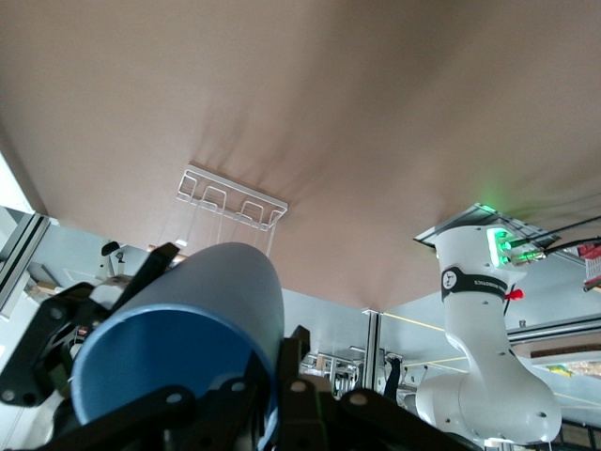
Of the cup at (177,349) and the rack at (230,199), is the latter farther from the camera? yes
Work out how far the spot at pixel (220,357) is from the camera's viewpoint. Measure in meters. approx. 0.204 meters
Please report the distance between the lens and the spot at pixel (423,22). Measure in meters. approx. 0.413 meters
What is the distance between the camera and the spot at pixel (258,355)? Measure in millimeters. approx. 133 millimeters
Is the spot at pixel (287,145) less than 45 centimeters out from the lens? no
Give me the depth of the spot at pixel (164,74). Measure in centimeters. approx. 53.7 centimeters
